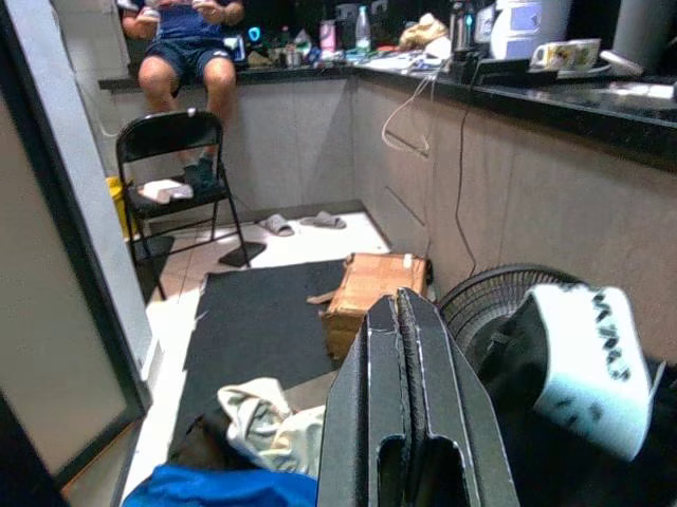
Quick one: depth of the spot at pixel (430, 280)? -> 1437 mm
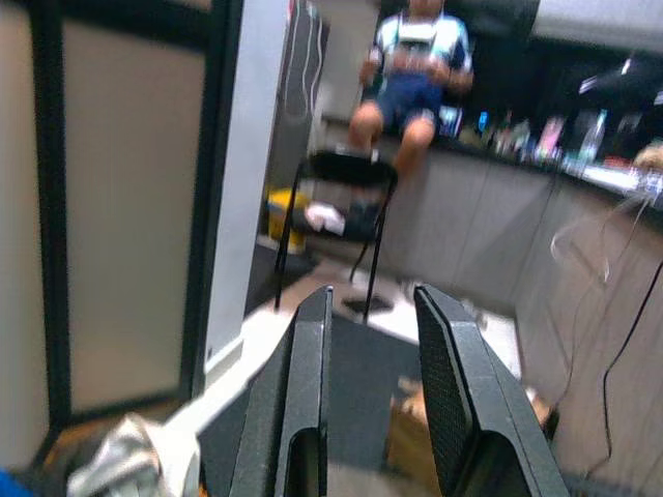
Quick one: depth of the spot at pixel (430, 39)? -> 1761 mm
